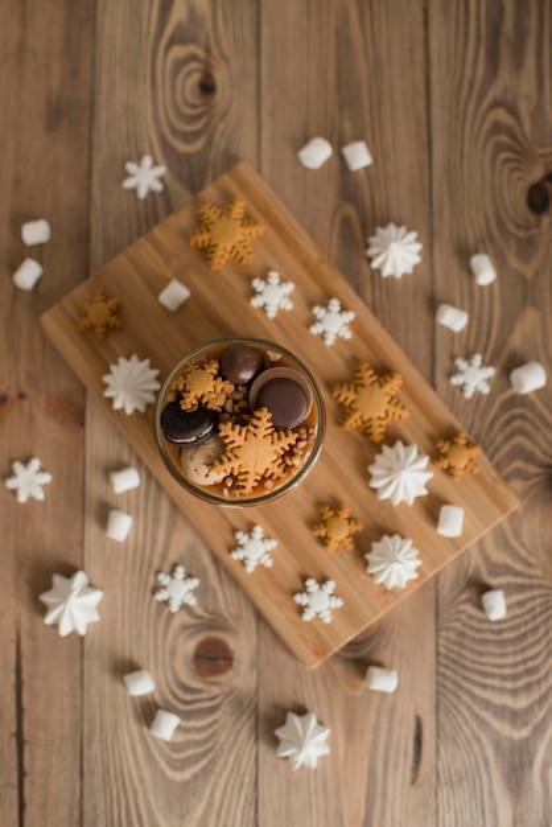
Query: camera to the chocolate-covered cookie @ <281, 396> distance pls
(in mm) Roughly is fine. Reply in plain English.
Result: The depth at the chocolate-covered cookie @ <281, 396> is 696 mm.
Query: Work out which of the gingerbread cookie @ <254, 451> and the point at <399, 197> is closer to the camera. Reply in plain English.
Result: Of the gingerbread cookie @ <254, 451> and the point at <399, 197>, the lower depth value goes to the gingerbread cookie @ <254, 451>.
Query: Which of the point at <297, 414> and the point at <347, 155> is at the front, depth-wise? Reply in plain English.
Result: The nearer to the camera, of the point at <297, 414> and the point at <347, 155>, is the point at <297, 414>.
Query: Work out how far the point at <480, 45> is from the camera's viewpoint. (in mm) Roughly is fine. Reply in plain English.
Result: From the lens, the point at <480, 45> is about 862 mm away.
